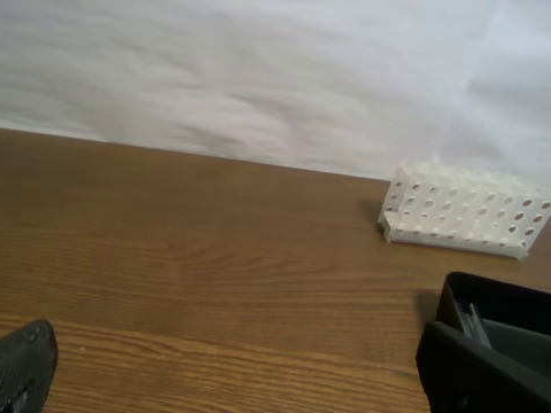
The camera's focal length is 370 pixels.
the tray seen at x=529, y=301 horizontal side vs hand - right
the tray seen at x=529, y=301 along-axis offset from the jaw tips - 21.6 cm
